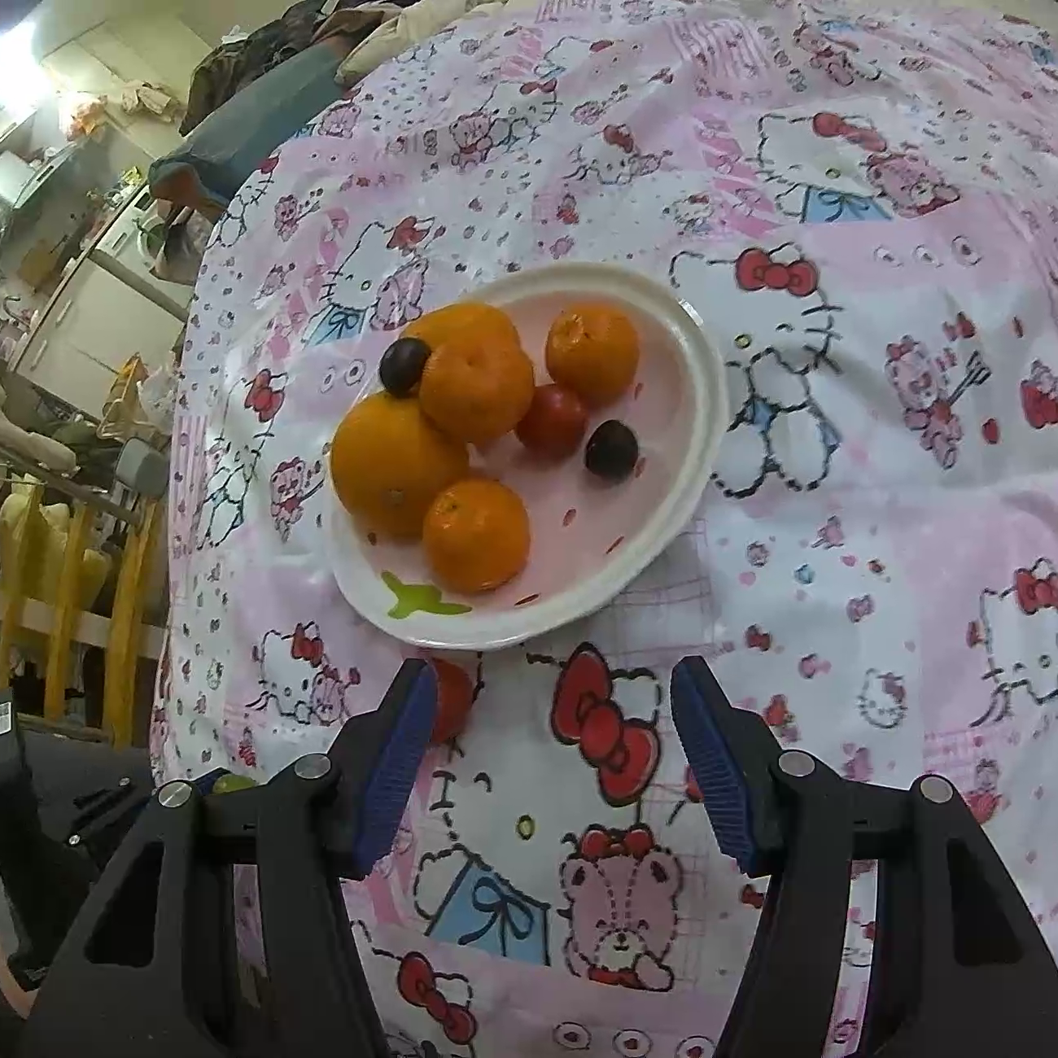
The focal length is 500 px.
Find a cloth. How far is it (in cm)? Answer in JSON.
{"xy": [950, 548], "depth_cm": 13.6}
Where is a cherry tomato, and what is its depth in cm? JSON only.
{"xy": [553, 424], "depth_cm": 20.2}
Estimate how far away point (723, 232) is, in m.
0.21
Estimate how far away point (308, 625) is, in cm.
23.7
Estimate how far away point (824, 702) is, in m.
0.13
